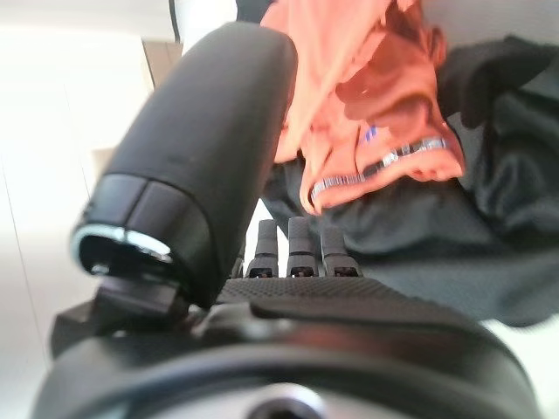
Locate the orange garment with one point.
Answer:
(376, 105)

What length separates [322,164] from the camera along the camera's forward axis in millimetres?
302

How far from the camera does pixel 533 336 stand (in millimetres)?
246
